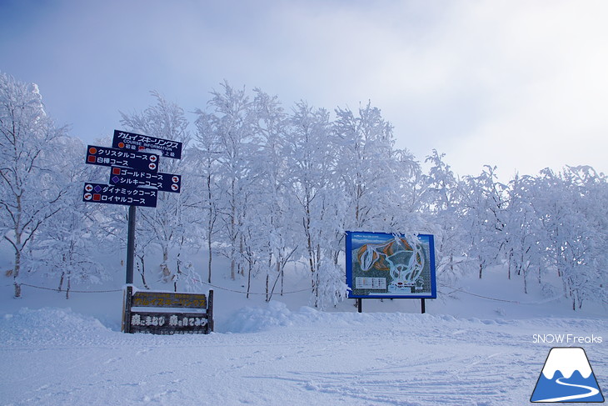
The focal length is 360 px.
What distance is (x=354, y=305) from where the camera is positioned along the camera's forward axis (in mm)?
17609

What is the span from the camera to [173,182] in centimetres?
1280

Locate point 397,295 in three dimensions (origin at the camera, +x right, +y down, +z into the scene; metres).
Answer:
(4.05, 4.00, 15.65)

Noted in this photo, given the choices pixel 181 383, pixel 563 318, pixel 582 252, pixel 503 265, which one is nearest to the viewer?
pixel 181 383

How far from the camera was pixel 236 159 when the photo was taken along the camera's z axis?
1855 cm

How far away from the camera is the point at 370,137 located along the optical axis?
703 inches

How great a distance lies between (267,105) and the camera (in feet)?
64.5

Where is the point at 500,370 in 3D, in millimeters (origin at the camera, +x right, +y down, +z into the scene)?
(2707, 2300, 4969)

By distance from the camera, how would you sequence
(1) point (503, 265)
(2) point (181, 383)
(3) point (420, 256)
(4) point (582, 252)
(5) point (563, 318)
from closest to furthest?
1. (2) point (181, 383)
2. (5) point (563, 318)
3. (3) point (420, 256)
4. (4) point (582, 252)
5. (1) point (503, 265)

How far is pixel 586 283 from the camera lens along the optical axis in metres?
20.3

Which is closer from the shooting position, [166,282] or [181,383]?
[181,383]

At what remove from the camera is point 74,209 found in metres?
16.3

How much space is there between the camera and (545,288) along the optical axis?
2214 cm

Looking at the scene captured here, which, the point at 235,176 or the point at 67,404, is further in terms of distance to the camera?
the point at 235,176

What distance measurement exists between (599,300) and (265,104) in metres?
21.6

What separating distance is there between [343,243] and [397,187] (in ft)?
12.8

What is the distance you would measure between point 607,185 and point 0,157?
36119 millimetres

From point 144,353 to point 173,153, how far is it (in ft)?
27.4

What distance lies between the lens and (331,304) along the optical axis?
17.4m

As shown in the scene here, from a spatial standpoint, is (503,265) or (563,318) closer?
(563,318)

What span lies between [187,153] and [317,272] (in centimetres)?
878

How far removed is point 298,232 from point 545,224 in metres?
16.6

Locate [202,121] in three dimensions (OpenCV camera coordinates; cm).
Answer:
(-538, -434, 1923)
